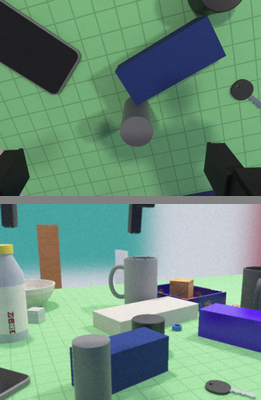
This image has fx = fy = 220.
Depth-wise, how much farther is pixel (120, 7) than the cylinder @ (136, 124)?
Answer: About 1.4 in
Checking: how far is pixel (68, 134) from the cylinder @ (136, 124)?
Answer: About 5.3 in
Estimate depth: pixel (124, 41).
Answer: About 10.9 in
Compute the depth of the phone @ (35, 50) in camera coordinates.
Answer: About 10.8 in
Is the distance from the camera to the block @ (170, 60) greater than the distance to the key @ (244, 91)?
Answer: No
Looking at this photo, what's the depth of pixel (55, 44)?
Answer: About 10.7 in
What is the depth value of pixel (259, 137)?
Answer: About 12.3 in
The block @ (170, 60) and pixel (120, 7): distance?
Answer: About 3.7 in
